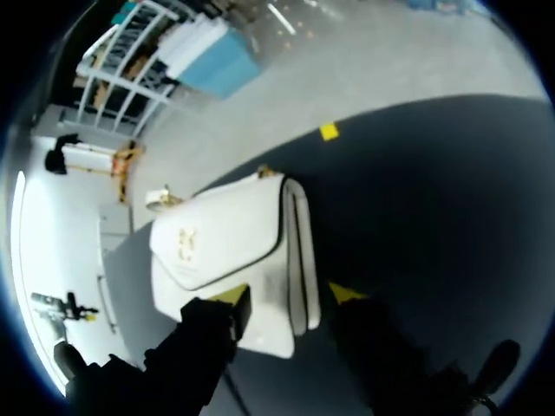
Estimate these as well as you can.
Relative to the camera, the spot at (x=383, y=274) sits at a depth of 13.2 cm.
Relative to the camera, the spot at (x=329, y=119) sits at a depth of 93.9 cm.
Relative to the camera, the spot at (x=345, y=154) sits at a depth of 15.4 cm.
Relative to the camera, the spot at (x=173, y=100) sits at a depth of 190.4 cm.
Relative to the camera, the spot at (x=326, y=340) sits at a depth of 14.7 cm.
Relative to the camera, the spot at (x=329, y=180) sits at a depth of 15.9 cm.
